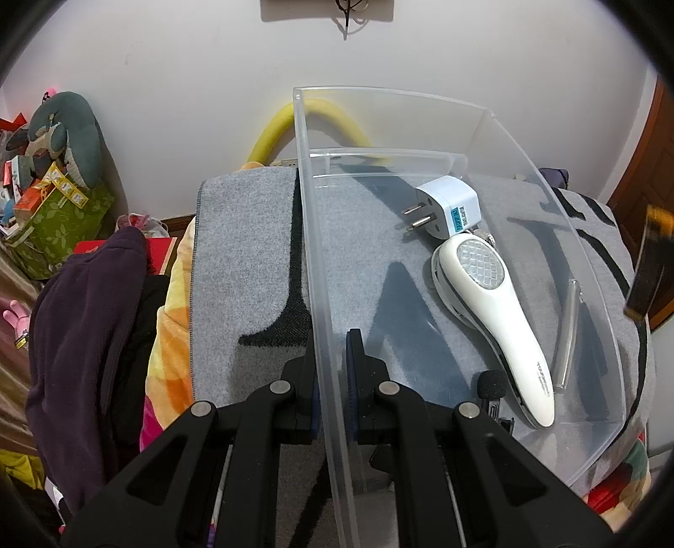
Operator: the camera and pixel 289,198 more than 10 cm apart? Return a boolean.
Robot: true
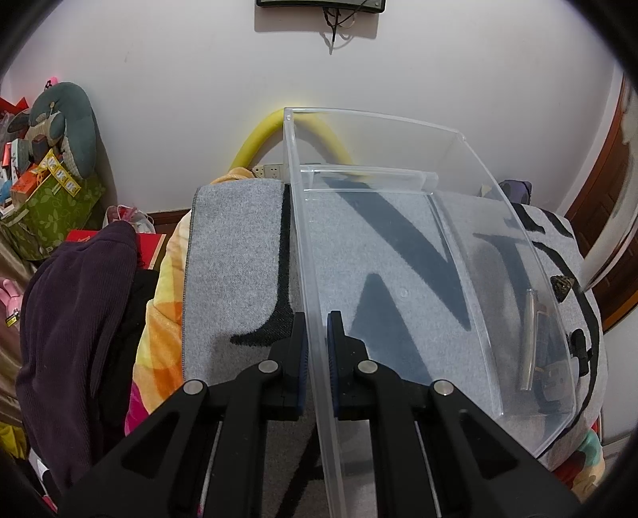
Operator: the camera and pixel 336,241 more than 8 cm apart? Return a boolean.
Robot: true
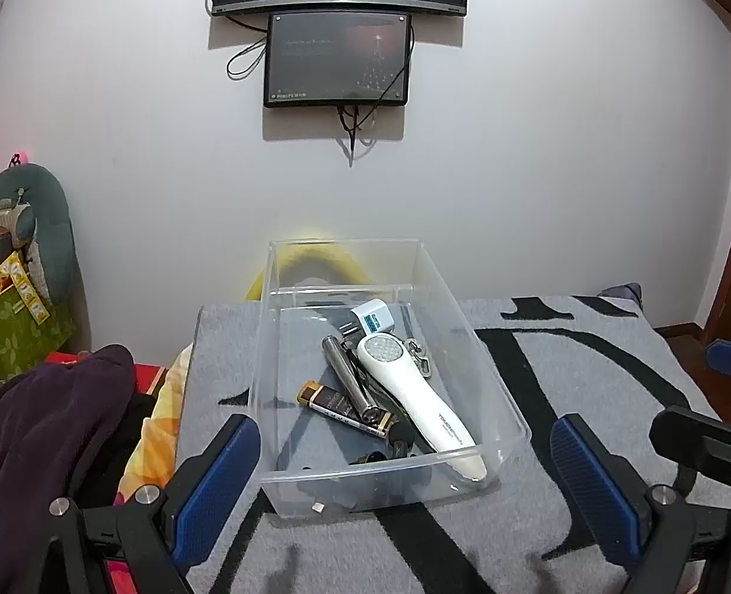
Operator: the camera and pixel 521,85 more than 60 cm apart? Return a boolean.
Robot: true
